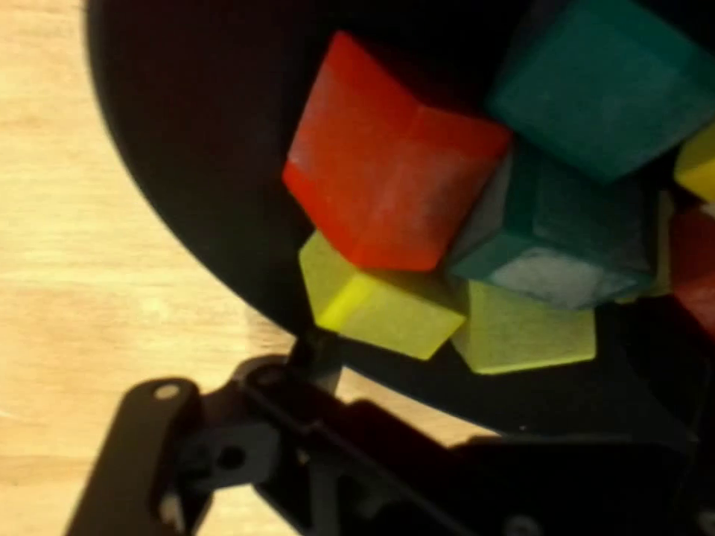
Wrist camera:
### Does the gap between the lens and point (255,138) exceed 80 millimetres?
Yes

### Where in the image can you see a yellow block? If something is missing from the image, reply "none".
(396,316)

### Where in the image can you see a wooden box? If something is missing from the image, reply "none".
none

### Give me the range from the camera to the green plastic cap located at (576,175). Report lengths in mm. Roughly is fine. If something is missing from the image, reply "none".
none

